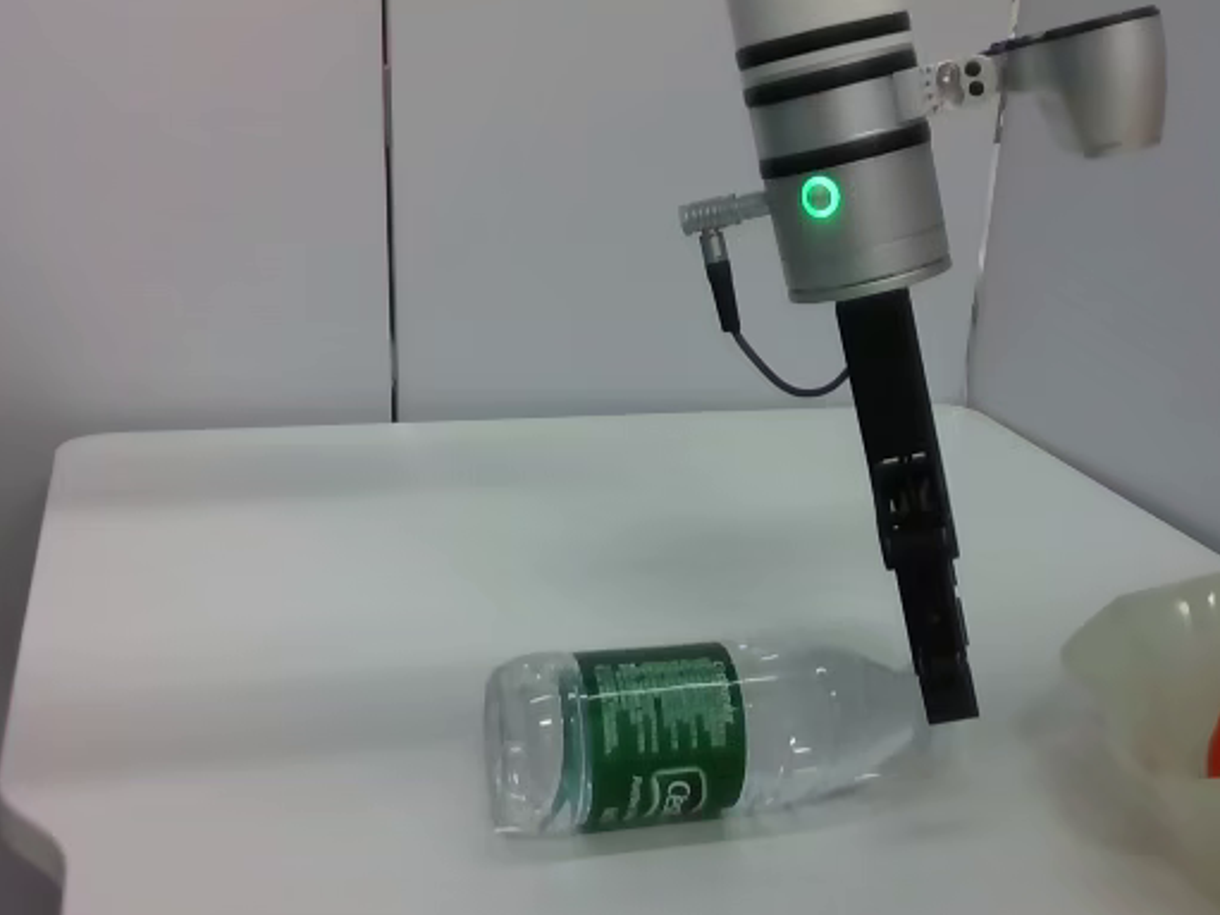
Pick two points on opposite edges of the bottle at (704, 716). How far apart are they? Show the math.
Actual size ≈ 5.8 cm
Opposite edges: (700, 646), (710, 815)
Apparent size = √((710 − 700)² + (815 − 646)²) = 169 px
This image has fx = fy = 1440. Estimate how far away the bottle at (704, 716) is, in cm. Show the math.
Depth = focal length × actual size ÷ apparent size = 1440 × 5.8 ÷ 169 = 49.4 cm
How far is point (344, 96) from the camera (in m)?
0.856
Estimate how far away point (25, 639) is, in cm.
61.2
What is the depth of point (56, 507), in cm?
74.6
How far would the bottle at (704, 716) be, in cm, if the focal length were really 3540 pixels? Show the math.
Depth = focal length × actual size ÷ apparent size = 3540 × 5.8 ÷ 169 = 121.5 cm
